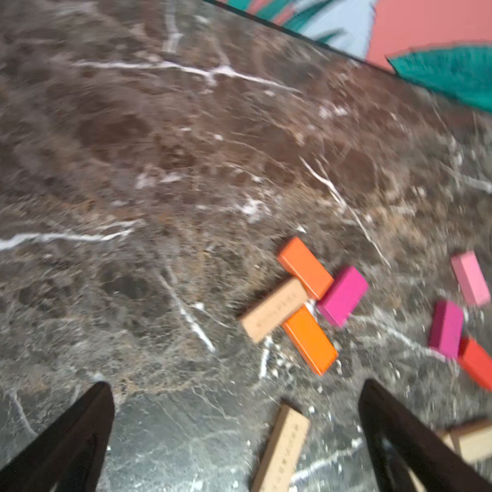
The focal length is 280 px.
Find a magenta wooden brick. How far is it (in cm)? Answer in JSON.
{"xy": [337, 304], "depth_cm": 29.8}
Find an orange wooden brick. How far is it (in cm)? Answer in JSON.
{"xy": [476, 363], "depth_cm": 33.9}
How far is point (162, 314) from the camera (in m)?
0.254
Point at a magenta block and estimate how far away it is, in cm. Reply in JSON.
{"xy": [449, 315], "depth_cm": 34.3}
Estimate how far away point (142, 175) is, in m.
0.275
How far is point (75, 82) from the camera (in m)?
0.273
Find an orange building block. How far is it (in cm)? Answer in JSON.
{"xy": [307, 335], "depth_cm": 27.9}
